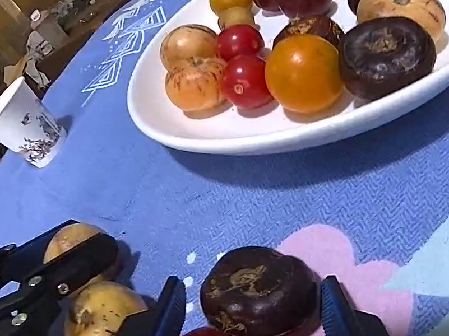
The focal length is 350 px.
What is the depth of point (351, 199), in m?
0.144
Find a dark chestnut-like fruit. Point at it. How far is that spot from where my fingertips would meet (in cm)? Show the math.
Where the fingertips would meet: at (257, 292), depth ~ 12.9 cm
Dark chestnut-like fruit: at (258, 301), depth ~ 10.5 cm
Ahead = object depth - fingertip depth = 10.5 - 12.9 = -2.4 cm
Right of the fingertips ~ 0.0 cm
Down from the fingertips ~ -0.4 cm
Straight-line distance = sqrt(ahead**2 + right**2 + down**2) = sqrt((-2.4)**2 + 0.0**2 + (-0.4)**2) = 2.4 cm
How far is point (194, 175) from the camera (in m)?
0.197
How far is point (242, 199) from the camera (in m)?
0.172
